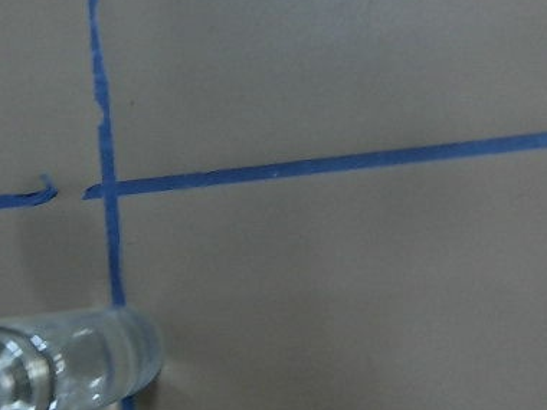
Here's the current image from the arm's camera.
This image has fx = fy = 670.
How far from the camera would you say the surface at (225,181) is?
0.439 m
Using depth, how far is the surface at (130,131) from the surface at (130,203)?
0.049 m
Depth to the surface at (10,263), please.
0.450 m
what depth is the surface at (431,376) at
0.415 m
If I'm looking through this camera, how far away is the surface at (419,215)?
0.424 m
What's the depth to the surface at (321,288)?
0.427 m
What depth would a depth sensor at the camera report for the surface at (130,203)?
0.445 m
